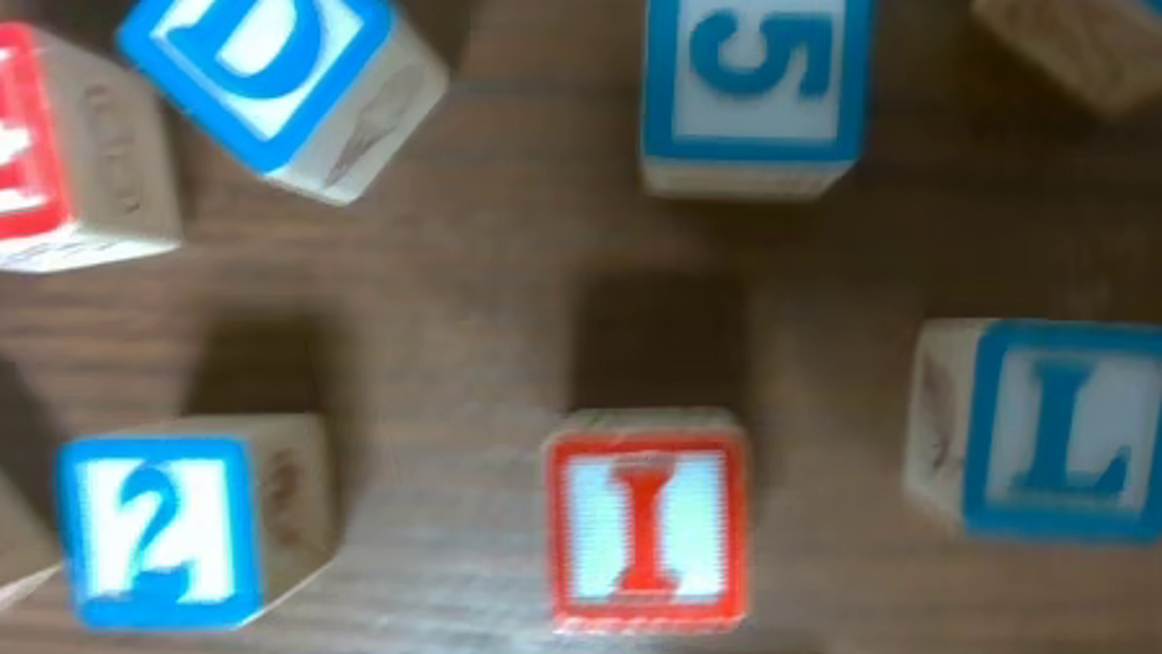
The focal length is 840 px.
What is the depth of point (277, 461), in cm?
13.7
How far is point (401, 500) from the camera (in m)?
0.158
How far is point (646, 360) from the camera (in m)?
0.151
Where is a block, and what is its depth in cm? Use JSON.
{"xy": [1052, 401], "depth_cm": 11.8}
